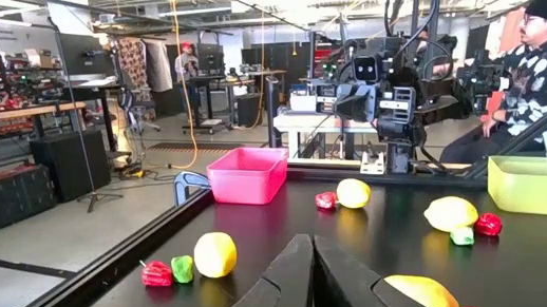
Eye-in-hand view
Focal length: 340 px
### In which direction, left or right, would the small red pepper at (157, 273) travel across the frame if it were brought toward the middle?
right

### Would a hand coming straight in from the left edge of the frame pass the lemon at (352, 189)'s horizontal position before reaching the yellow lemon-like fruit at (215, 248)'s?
no

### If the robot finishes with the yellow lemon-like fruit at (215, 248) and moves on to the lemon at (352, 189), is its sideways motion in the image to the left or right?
right

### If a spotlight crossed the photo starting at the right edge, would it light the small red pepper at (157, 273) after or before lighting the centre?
after

